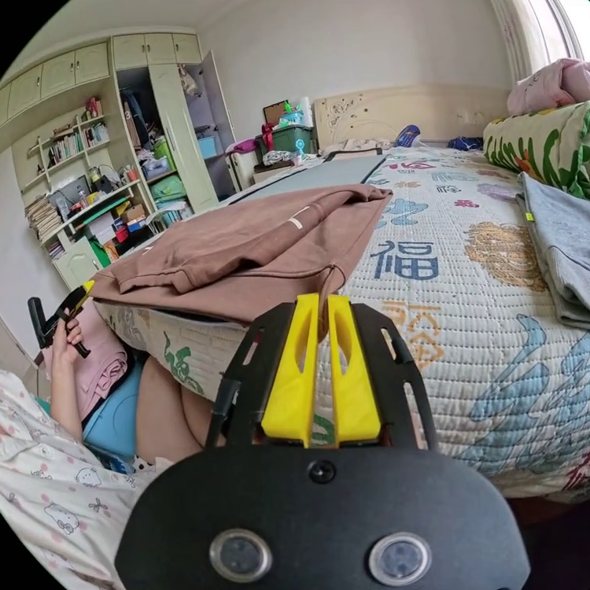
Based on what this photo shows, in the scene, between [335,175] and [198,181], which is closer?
[335,175]

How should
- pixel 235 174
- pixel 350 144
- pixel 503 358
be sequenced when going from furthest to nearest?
pixel 235 174, pixel 350 144, pixel 503 358

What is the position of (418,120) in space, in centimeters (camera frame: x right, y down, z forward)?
(143.4, -217.2, 197.3)

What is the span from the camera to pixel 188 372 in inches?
17.15

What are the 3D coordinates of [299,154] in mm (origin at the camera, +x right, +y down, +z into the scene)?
(13, -1757, 2497)

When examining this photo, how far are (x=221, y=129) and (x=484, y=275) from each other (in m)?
4.45

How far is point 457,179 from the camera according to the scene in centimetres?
65.2

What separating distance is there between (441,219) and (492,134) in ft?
4.43

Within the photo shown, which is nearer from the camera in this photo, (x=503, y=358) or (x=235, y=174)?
(x=503, y=358)

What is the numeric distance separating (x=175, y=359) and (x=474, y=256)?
621 millimetres

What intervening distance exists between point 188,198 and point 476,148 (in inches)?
154.53

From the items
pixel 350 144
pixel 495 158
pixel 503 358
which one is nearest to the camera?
pixel 503 358

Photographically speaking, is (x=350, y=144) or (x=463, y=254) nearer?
(x=463, y=254)

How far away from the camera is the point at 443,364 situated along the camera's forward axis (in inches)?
7.85

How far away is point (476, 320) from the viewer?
0.682ft

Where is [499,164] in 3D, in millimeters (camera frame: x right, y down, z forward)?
(1193, -804, 828)

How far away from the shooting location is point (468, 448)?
16.0cm

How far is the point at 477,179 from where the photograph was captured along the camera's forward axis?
2.057 ft

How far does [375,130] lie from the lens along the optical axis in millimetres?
2285

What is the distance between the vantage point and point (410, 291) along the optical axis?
0.27 metres

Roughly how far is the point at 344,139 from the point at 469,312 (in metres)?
3.15

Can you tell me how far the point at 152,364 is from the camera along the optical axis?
0.67m

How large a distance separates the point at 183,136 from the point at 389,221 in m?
3.87
